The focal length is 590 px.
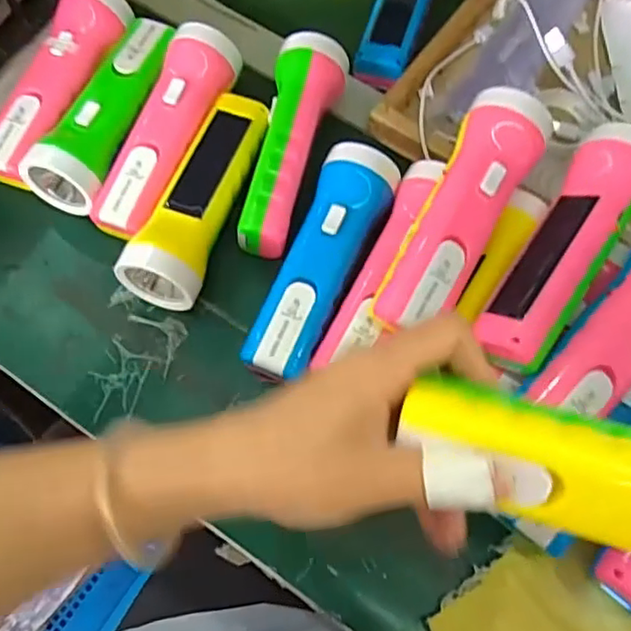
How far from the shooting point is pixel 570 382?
0.321 metres

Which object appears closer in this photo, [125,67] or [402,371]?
[402,371]

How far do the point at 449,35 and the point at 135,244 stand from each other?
30.3 centimetres

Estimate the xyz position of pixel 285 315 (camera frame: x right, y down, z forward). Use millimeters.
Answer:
(-18, 0, 368)

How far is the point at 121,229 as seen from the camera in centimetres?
39.3

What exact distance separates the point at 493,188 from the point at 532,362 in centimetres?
10.5

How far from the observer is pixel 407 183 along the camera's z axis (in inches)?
15.79

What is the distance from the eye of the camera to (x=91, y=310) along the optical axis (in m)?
0.402

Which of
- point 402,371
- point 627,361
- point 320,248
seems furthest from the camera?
point 320,248

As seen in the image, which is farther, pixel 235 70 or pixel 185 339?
pixel 235 70

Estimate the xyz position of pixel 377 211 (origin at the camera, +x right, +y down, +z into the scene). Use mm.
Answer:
(42, -70, 396)

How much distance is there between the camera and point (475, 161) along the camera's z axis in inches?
14.00

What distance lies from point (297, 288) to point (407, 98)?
19.3 cm

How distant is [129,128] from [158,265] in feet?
0.378

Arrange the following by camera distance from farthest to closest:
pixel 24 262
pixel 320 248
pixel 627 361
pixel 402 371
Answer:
pixel 24 262 → pixel 320 248 → pixel 627 361 → pixel 402 371

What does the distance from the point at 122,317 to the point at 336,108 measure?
0.232 m

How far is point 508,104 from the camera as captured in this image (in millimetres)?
356

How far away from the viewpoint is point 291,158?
1.310ft

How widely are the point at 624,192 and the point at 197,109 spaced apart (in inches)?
11.35

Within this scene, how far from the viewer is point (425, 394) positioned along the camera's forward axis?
23.4cm

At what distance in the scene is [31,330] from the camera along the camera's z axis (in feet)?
1.311

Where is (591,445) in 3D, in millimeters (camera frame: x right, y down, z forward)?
(98, 46, 210)

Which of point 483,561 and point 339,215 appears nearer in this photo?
point 483,561
